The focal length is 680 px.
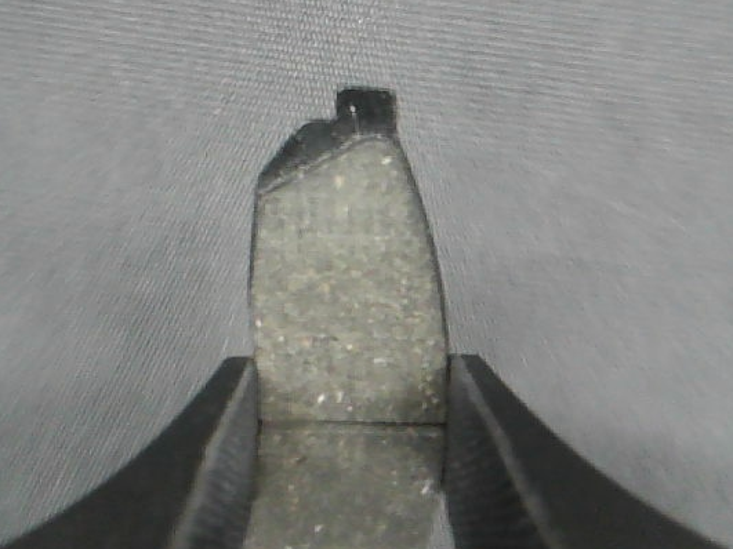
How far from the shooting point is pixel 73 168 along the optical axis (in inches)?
8.12

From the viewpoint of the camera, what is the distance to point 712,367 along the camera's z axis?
0.21 m

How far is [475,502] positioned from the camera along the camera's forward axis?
0.328ft

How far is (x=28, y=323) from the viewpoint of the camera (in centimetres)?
20.9

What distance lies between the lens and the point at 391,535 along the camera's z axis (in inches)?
4.68

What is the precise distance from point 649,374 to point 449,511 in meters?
0.12

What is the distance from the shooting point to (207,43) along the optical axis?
20.5 centimetres

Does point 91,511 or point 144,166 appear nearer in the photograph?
point 91,511

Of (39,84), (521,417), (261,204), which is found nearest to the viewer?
(521,417)

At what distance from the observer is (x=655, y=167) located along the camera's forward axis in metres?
0.21

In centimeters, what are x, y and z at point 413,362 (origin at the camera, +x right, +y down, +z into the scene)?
(0.8, 1.5, 11.8)

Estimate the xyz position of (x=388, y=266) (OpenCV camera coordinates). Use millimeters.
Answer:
(4, -1, 117)

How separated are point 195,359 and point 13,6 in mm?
121

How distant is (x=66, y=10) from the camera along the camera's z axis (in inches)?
8.01

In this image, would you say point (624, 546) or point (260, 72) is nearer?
point (624, 546)

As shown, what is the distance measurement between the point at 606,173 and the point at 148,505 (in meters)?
0.18

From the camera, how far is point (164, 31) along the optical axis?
0.20m

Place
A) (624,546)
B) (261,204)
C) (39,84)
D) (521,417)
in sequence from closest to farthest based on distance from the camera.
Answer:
(624,546) → (521,417) → (261,204) → (39,84)

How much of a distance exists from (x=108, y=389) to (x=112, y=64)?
100mm

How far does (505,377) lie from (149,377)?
4.30 inches

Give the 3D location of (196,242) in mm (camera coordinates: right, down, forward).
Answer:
(-52, -10, 209)

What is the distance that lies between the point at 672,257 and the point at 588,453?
6.5 cm
